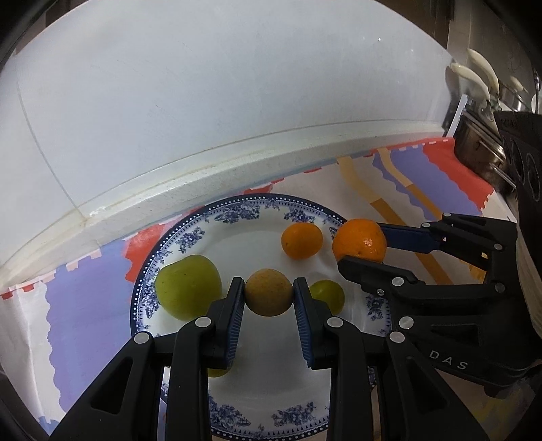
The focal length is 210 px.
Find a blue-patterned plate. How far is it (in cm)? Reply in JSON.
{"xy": [270, 395], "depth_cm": 11.1}
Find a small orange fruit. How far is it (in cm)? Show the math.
Position in the image: (301, 239)
Edges: (281, 241), (322, 241)
Size in the image = 322 - 281 = 41 px
True size ≈ 3.5 cm
Depth = focal length · true size / size in the image = 210 · 3.5 / 41 = 17.9 cm
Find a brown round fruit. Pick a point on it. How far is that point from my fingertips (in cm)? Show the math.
Where the fingertips would meet: at (268, 284), depth ≈ 13.1 cm
Brown round fruit: at (268, 290), depth ≈ 10.3 cm
Forward = object depth - fingertip depth = 10.3 - 13.1 = -2.8 cm
Right of the fingertips ≈ 0.0 cm
Down from the fingertips ≈ -0.4 cm
Straight-line distance = √(forward² + right² + down²) = √((-2.8)² + 0.0² + (-0.4)²) = 2.8 cm
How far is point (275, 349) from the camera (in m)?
0.135
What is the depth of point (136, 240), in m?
0.186
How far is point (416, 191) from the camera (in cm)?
24.5
